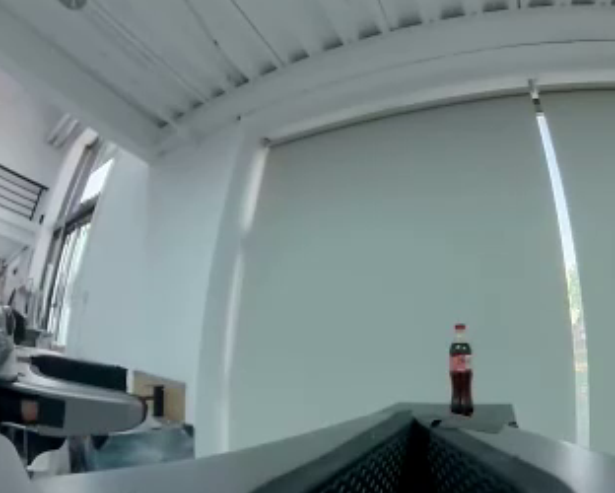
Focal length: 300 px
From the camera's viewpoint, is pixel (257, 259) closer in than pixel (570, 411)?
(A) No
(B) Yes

(A) No

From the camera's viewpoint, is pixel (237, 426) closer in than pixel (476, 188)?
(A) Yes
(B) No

(B) No

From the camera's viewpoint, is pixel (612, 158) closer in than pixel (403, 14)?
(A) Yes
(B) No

(A) Yes

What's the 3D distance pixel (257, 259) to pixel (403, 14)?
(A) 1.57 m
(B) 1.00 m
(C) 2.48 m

(A) 1.57 m

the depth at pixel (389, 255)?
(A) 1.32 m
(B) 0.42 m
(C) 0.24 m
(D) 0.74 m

(A) 1.32 m

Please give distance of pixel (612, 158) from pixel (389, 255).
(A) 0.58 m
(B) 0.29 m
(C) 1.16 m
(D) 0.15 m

(C) 1.16 m

